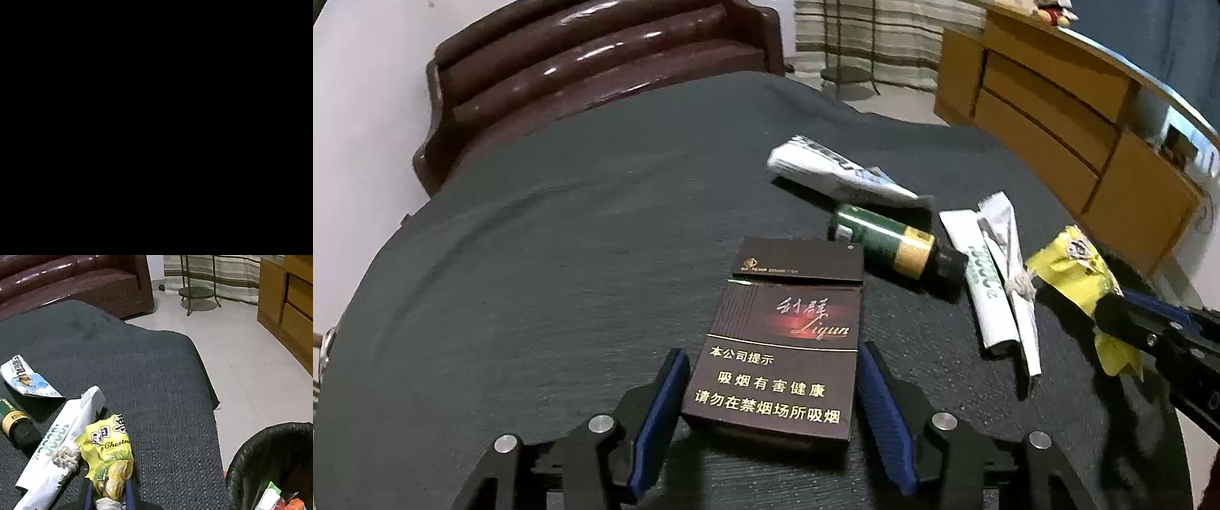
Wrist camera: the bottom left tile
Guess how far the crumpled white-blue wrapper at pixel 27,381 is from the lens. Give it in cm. 19.7
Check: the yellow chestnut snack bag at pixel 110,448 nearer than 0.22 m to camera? Yes
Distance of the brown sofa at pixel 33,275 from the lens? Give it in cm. 159.7
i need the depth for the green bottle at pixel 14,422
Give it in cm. 15.4
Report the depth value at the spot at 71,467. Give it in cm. 13.9
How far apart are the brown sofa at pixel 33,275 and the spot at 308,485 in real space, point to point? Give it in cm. 204.4
